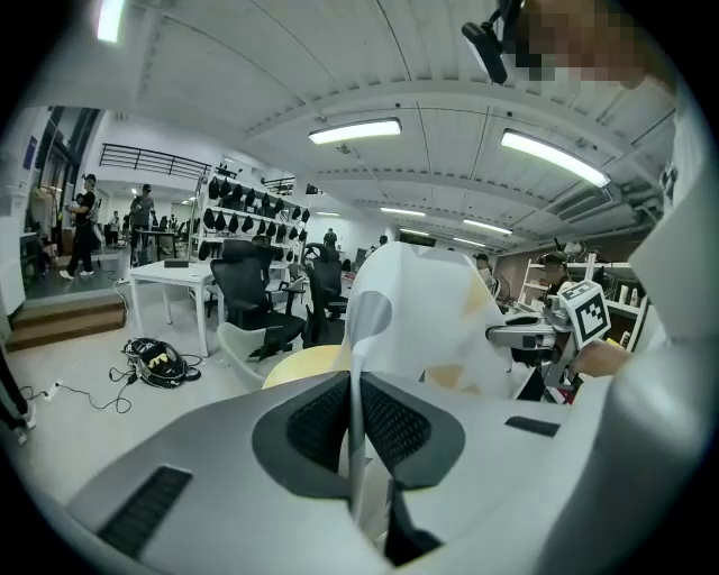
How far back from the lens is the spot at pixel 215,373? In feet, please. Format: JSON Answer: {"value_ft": 3.6}
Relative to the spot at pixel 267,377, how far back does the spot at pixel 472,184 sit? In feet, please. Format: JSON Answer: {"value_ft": 6.3}
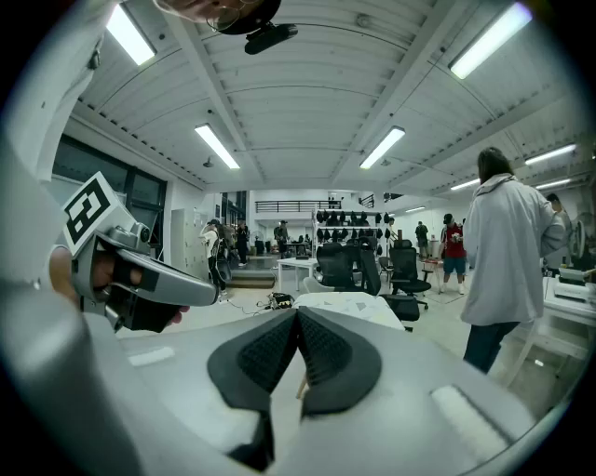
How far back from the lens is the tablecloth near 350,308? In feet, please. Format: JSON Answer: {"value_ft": 2.6}
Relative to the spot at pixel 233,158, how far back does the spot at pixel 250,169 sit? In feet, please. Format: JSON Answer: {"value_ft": 3.7}
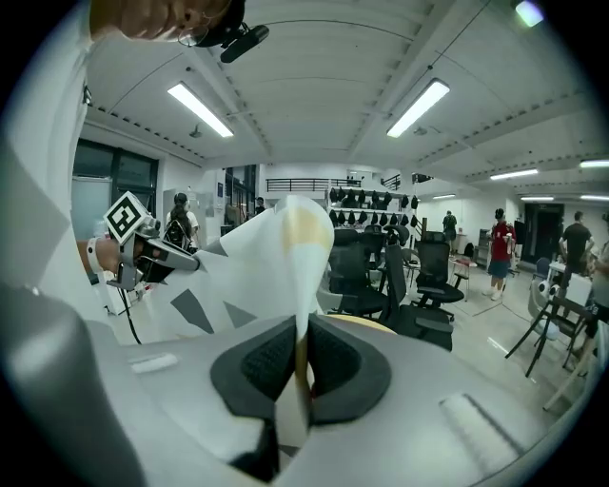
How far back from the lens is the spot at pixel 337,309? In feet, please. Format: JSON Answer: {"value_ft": 3.5}
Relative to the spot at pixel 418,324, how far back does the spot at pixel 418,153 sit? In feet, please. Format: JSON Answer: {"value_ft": 6.3}
